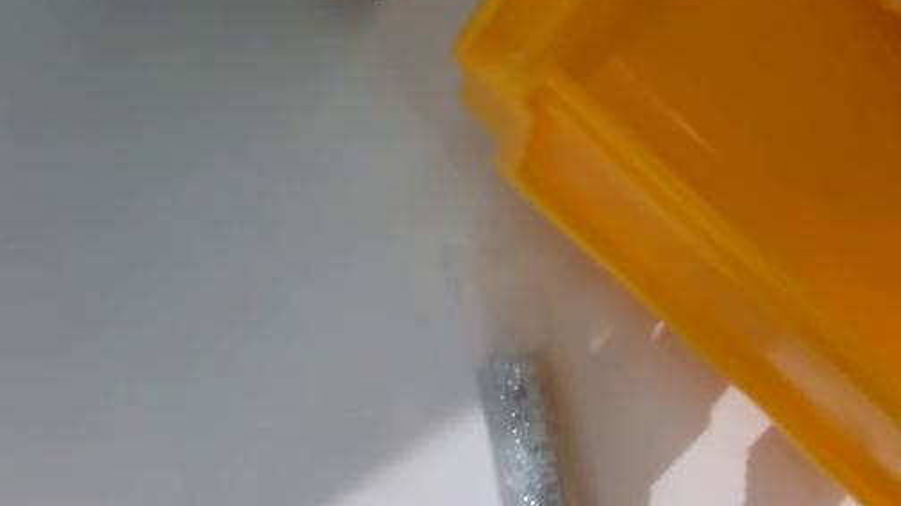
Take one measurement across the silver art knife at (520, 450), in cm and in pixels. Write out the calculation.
Actual size: about 1.2 cm
Opposite edges: (492, 457), (555, 443)
Size in pixels = sqrt((555 - 492)^2 + (457 - 443)^2) = 65 px
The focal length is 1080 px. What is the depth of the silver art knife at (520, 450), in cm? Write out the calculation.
Distance = focal length * actual size / size in pixels = 1080 * 1.2 / 65 = 19.9 cm
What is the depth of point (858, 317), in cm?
21.6
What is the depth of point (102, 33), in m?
0.23
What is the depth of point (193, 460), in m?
0.21
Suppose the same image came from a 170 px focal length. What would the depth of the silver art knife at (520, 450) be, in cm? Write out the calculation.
Distance = focal length * actual size / size in pixels = 170 * 1.2 / 65 = 3.1 cm
